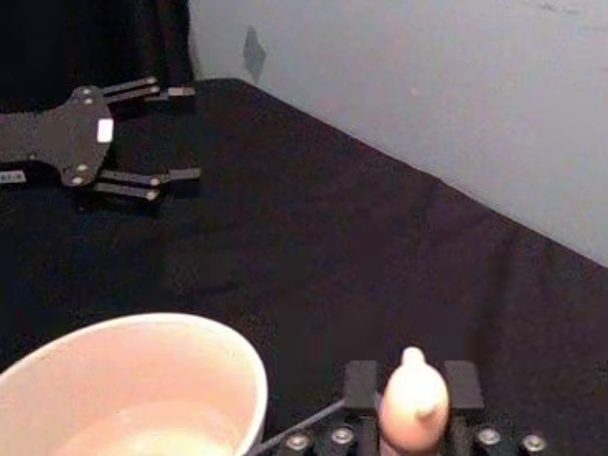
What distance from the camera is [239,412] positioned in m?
0.321

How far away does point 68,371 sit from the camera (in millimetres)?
338

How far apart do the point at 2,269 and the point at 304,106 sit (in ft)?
1.257

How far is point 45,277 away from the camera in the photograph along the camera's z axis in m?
0.526

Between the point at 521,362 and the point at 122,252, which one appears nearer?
the point at 521,362

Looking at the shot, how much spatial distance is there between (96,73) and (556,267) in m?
0.801

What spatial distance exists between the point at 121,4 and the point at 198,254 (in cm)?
60.1

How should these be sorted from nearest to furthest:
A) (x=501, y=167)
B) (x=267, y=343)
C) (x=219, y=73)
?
(x=267, y=343), (x=501, y=167), (x=219, y=73)

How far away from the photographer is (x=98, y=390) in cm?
34.4

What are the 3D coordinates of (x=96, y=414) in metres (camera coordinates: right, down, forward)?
(-0.102, 0.092, 0.344)

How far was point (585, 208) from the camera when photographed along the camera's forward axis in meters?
0.459

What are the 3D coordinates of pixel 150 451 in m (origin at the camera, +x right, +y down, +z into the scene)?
(-0.074, 0.110, 0.339)

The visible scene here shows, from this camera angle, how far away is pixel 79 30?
0.983 metres

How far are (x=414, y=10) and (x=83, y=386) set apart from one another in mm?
395

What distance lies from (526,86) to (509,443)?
0.385 m

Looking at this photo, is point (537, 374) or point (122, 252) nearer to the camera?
point (537, 374)

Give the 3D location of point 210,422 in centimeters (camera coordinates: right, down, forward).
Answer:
(-4.6, 9.7, 34.0)

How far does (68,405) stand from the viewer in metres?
0.337

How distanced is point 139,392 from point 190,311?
4.74 inches

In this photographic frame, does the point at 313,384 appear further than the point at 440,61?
No

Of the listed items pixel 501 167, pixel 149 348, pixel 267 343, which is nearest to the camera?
pixel 149 348

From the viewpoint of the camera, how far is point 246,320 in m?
0.451

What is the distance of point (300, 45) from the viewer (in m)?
0.743
